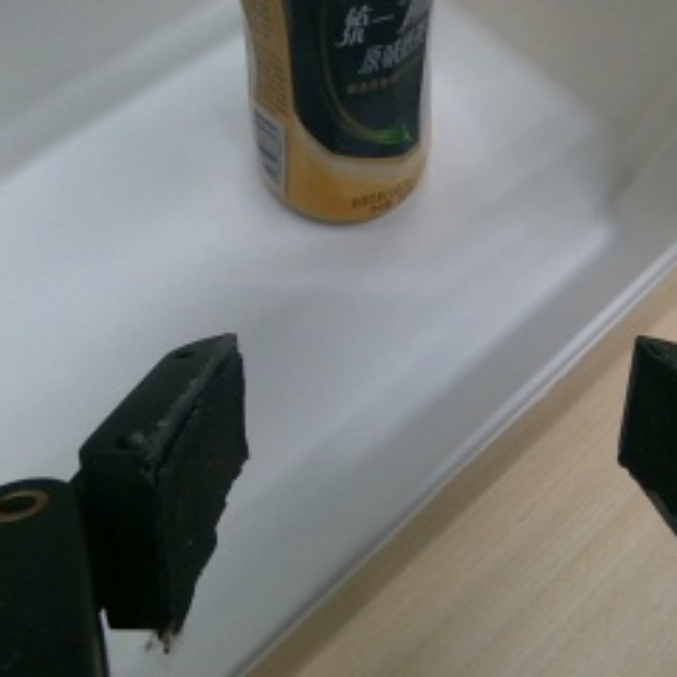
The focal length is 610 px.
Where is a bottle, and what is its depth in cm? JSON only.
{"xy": [337, 49], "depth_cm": 14.7}
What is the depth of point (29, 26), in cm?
20.6
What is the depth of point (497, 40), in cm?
24.4
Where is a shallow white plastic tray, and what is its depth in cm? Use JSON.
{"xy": [38, 232], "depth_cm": 21.2}
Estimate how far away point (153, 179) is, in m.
0.22
